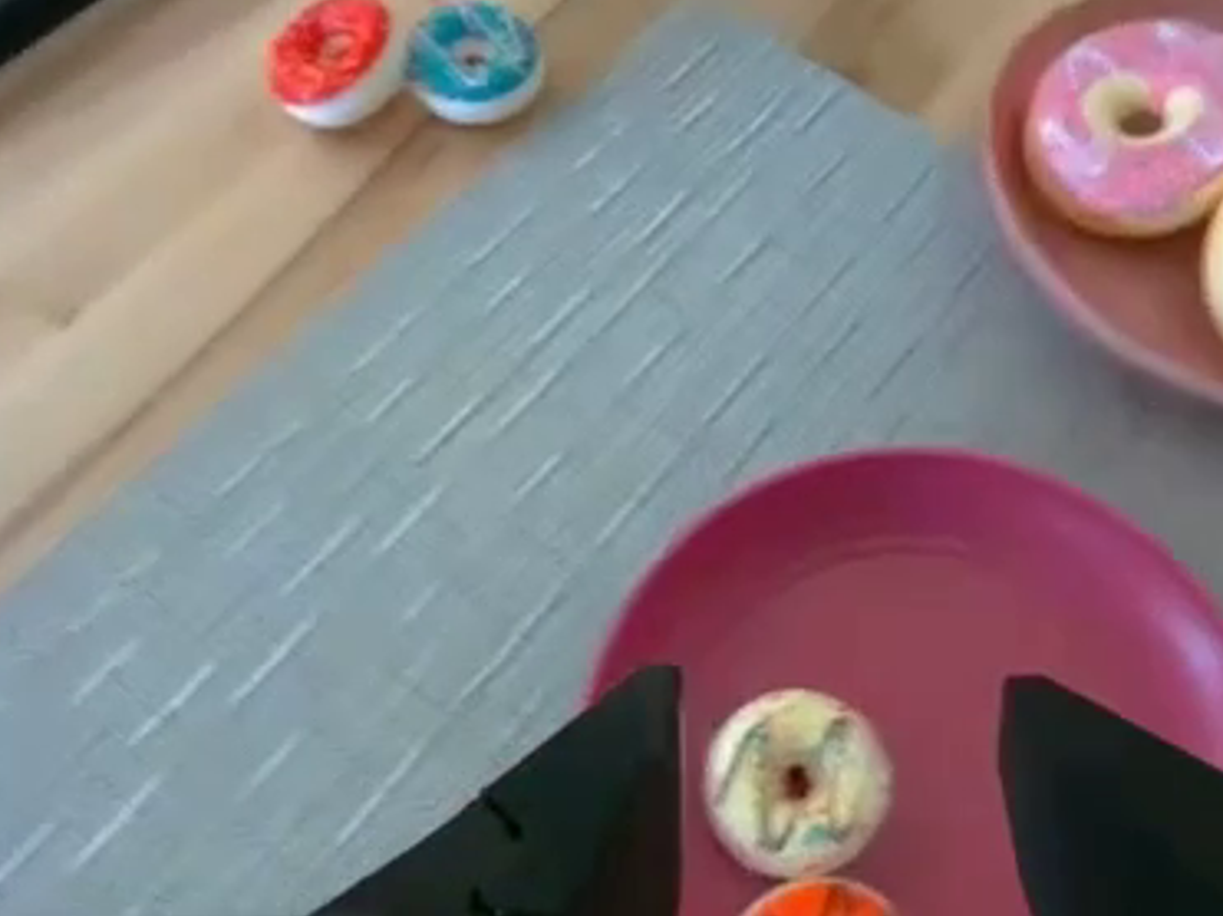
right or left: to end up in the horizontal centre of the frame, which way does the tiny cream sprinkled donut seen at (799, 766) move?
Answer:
left
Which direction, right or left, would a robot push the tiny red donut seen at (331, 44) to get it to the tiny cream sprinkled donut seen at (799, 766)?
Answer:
right
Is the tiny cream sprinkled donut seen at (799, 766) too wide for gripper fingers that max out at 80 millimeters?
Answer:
nope
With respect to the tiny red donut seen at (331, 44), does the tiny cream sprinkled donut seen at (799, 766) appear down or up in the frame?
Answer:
down
